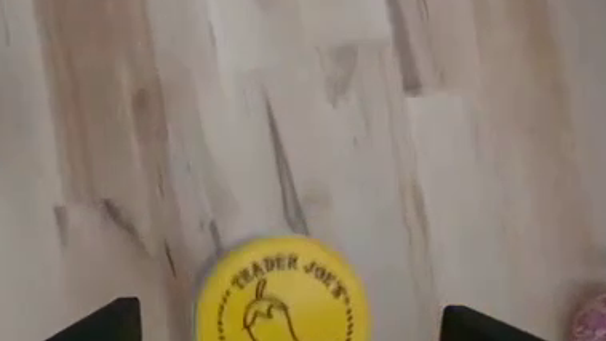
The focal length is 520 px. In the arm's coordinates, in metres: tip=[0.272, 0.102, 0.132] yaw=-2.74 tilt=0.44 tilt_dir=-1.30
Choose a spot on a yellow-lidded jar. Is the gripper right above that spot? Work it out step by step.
Yellow-lidded jar: at (280, 314)
Spot straight below the gripper: (278, 313)
Error right in the picture ≈ 0.001 m
Error up in the picture ≈ 0.000 m
Picture right, in the arm's axes = (cos(yaw), sin(yaw)) = (cos(-2.74), sin(-2.74)) = (-0.920, -0.391)
Picture up, in the arm's axes = (-sin(yaw), cos(yaw)) = (0.391, -0.920)
Move = error right · picture right + error up · picture up = 0.001 · (-0.920, -0.391) + 0.000 · (0.391, -0.920) = (-0.001, 0.000) m
Goal = tip + move = (0.272, 0.102) + (-0.001, 0.000) = (0.271, 0.102) m
Distance to move = √((-0.001)² + 0.000²) = 0.001 m
Lined up (within 0.02 m)? 0.001 < 0.02, so yes
